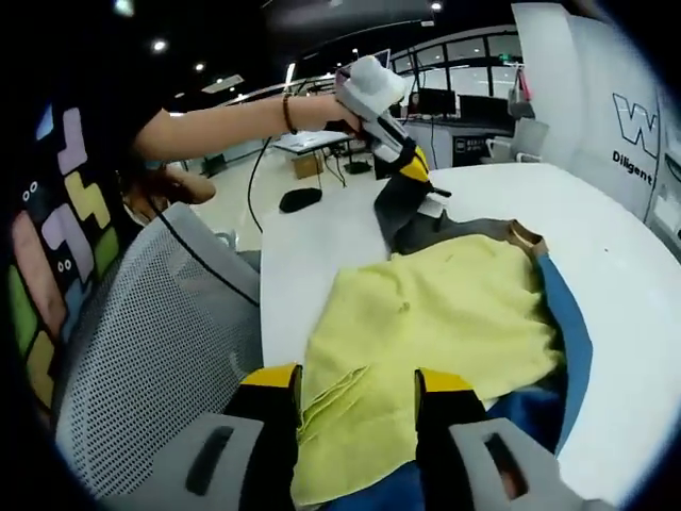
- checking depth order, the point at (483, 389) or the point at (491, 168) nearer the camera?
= point at (483, 389)
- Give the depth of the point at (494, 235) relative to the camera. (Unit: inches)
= 11.4
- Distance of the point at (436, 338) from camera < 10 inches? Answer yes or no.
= yes
